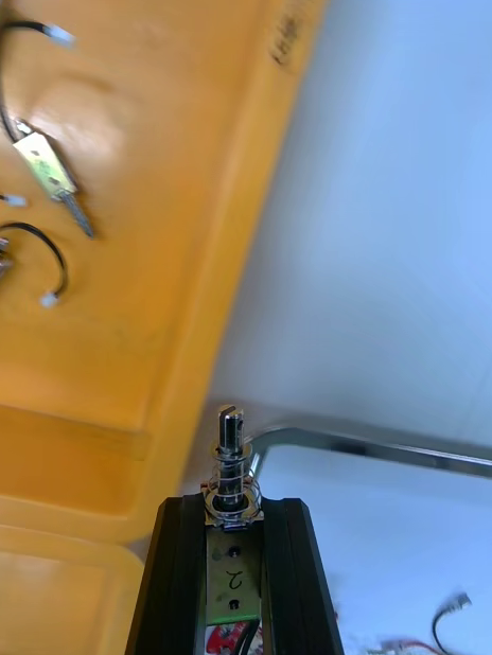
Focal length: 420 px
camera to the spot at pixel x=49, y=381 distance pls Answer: 23.6 centimeters.
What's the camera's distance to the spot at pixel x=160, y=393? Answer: 24.4 centimeters.
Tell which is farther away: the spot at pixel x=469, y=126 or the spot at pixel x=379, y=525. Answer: The spot at pixel x=379, y=525.
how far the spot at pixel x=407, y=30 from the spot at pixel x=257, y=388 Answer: 21.0 centimeters.
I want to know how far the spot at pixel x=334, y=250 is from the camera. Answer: 23.7 centimeters.
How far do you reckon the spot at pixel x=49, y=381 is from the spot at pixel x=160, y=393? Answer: 6.4 centimeters.
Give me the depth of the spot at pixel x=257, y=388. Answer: 25.4 centimeters.
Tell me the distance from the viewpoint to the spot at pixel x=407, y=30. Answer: 21.0 centimeters.
